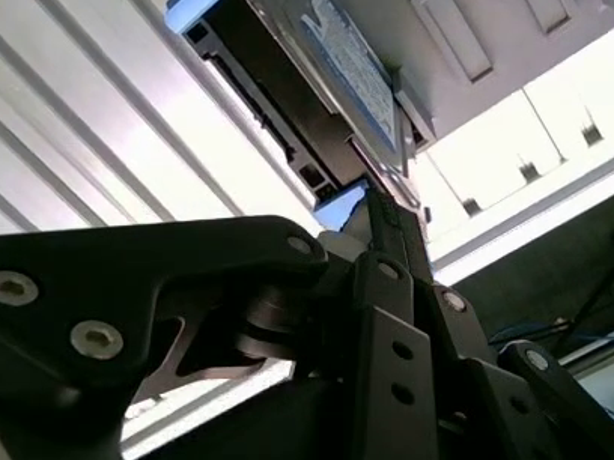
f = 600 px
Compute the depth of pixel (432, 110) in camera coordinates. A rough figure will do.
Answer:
roughly 33 cm
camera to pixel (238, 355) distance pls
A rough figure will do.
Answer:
roughly 11 cm
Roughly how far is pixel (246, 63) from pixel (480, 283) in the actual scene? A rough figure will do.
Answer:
roughly 125 cm
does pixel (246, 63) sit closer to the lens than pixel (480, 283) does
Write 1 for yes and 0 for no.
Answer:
1
